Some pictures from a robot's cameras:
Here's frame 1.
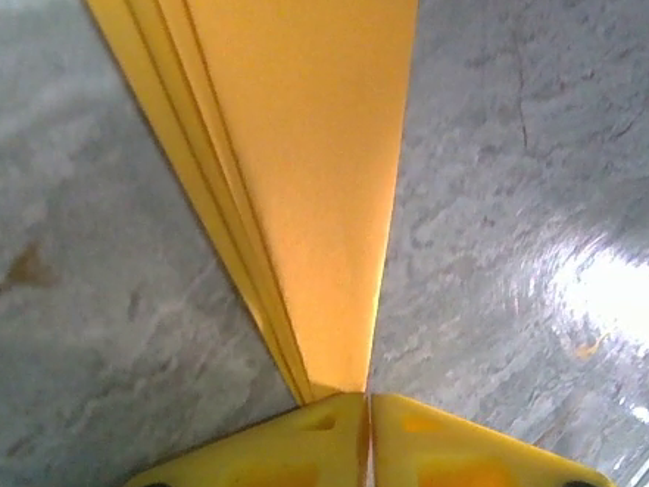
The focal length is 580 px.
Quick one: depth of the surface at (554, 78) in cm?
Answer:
9.3cm
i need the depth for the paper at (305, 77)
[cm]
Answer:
6.6cm
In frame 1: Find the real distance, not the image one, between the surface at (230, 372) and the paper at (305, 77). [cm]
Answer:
3.9cm
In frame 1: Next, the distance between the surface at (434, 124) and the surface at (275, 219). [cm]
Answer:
2.8cm
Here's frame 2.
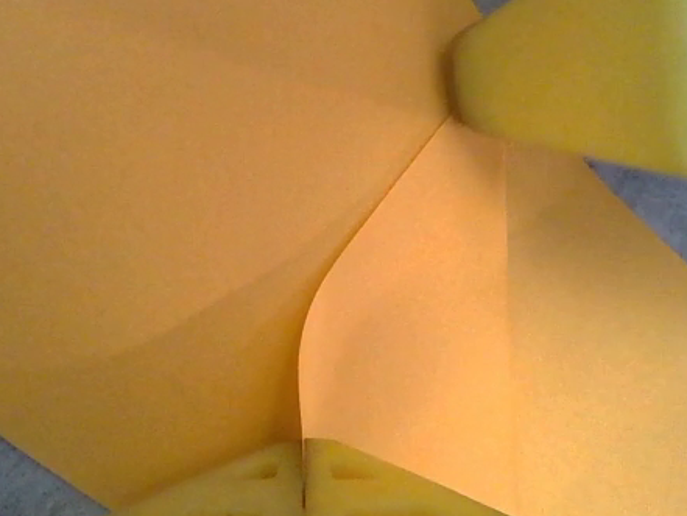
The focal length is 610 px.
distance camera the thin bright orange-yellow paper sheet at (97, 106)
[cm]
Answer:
7.6cm
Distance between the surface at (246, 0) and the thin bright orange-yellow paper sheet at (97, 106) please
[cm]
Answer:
2.7cm
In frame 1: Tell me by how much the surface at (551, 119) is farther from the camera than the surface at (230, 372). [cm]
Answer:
2.0cm
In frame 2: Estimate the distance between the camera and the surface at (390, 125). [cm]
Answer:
9.9cm
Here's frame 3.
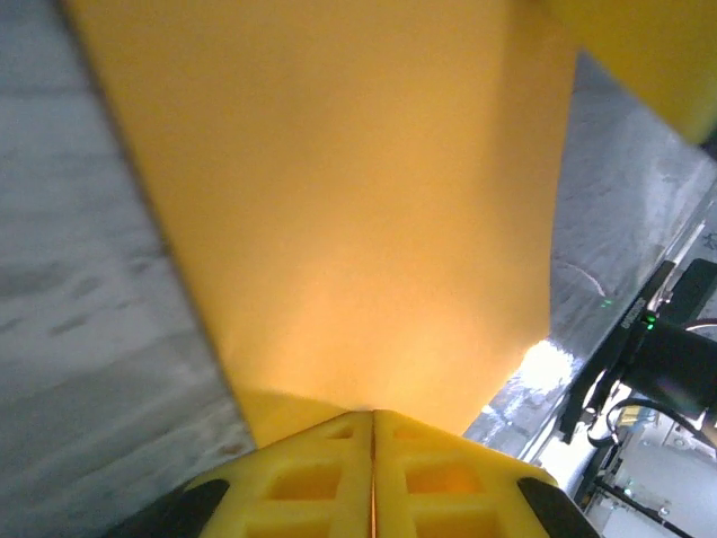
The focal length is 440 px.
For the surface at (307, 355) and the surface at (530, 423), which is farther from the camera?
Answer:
The surface at (530, 423)
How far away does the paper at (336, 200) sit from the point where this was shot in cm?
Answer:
6.4cm
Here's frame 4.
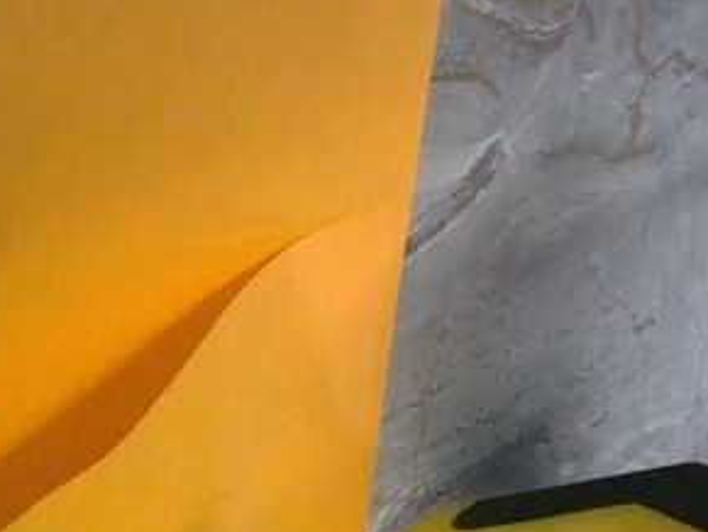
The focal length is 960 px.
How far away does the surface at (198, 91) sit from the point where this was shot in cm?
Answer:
8.6cm
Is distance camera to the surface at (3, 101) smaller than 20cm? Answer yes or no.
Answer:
Yes
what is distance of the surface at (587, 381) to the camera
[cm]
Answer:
19.0cm
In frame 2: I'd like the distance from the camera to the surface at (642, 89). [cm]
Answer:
7.8cm
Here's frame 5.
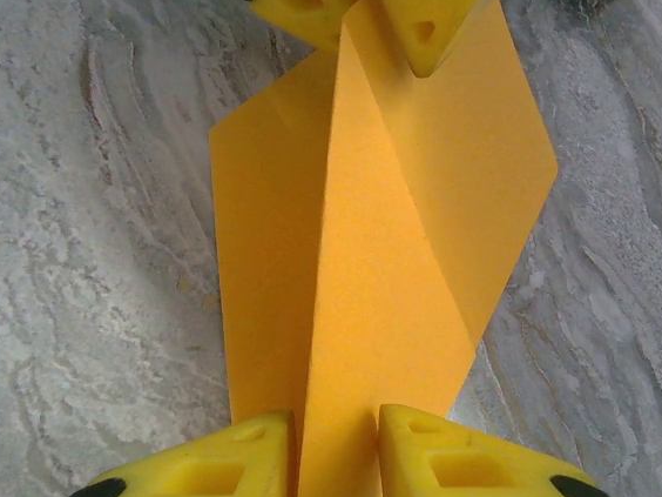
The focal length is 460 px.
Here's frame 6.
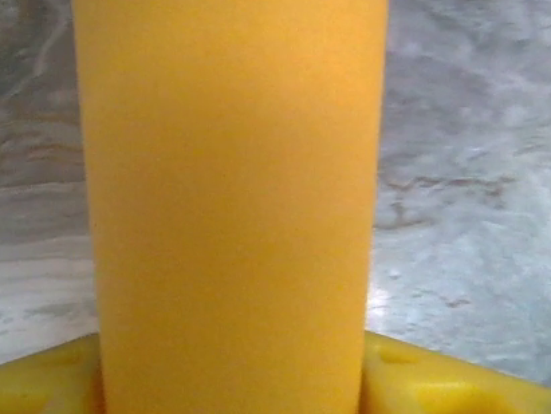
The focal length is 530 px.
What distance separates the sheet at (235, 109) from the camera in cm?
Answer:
5.6cm
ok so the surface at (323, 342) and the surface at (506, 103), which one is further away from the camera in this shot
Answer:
The surface at (506, 103)
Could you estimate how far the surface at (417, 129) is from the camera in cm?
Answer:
20.2cm
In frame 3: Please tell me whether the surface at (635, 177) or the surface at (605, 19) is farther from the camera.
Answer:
The surface at (635, 177)
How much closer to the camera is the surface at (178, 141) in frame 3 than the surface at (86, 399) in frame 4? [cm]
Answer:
4.2cm
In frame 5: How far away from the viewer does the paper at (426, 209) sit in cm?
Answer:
10.9cm
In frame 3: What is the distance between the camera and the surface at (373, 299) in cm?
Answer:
7.9cm
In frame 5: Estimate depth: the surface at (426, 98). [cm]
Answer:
11.0cm
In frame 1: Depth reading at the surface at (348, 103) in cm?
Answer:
7.1cm
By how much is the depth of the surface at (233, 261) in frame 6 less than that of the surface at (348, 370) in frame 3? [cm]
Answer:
2.1cm
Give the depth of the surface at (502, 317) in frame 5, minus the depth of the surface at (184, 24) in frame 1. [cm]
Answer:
9.2cm
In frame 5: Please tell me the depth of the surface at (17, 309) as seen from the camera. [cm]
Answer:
9.2cm
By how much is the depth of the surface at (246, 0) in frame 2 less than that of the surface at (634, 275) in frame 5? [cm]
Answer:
10.1cm
